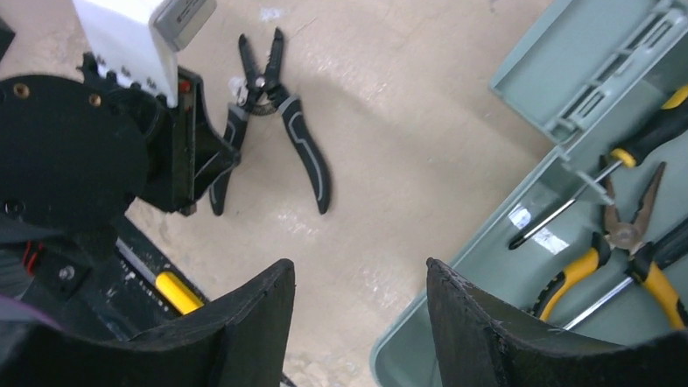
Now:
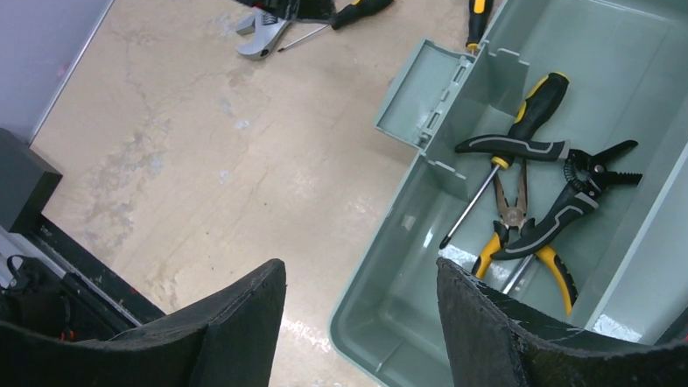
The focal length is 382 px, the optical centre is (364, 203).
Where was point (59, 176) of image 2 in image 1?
[10, 33]
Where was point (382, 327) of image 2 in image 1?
[419, 327]
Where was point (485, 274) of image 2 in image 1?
[559, 292]
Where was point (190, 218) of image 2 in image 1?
hidden
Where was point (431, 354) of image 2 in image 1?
hidden
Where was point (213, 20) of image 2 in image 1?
out of view
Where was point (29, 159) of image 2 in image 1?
out of view
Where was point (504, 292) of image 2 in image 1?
[577, 318]
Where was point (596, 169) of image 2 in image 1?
out of view
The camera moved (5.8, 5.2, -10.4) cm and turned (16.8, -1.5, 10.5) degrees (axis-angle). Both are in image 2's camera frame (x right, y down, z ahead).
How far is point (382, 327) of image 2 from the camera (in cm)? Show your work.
Same point in image 1: (419, 327)
Lens distortion: small
Without the rotation = (419, 327) rotated by (-16.8, 1.5, -10.5) degrees = (475, 453)
Disparity in y = 453 - 327 = 126 px
Pixels from centre = 453 - 203 = 250 px
Depth = (focal length * move down - pixels from centre * move ahead) / disparity = (382 * 5.2 - 250 * (-10.4)) / 126 = (1986.4 - (-2600)) / 126 = 4586.4 / 126 = 36.4 cm
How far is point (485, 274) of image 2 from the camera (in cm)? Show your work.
Same point in image 1: (559, 292)
Lens distortion: small
Without the rotation = (559, 292) rotated by (-16.8, 1.5, -10.5) degrees = (619, 379)
Disparity in x = 619 - 485 = 134 px
Pixels from centre = 619 - 364 = 255 px
Depth = (focal length * move right - pixels from centre * move ahead) / disparity = (382 * 5.8 - 255 * (-10.4)) / 134 = (2215.6 - (-2652)) / 134 = 4867.6 / 134 = 36.3 cm
